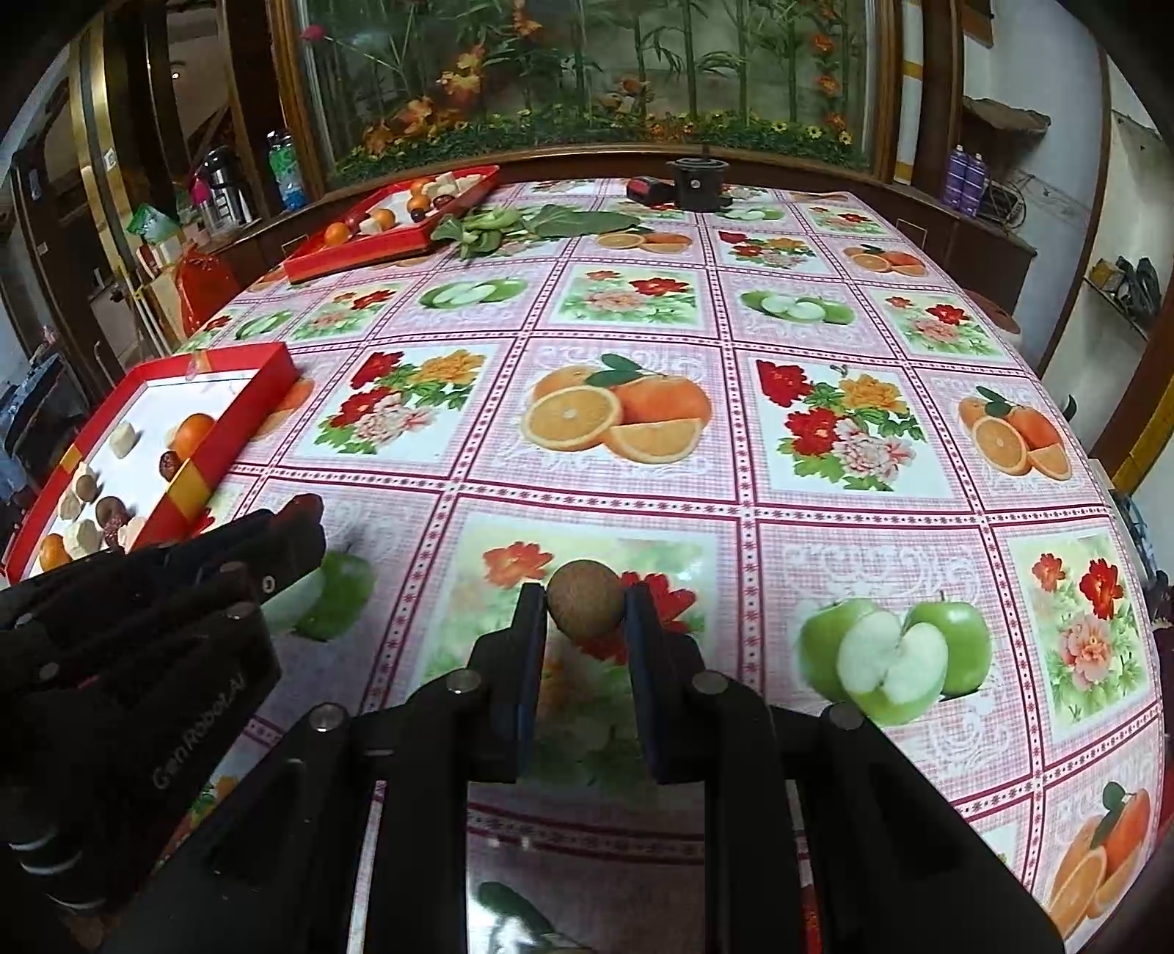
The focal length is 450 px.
Find the true width of the orange fruit near x=572, y=419. Round it.
5 cm.
Which is closer to where the photo was taken from, the orange fruit near x=572, y=419 or the smooth brown round fruit near x=585, y=594?
The smooth brown round fruit.
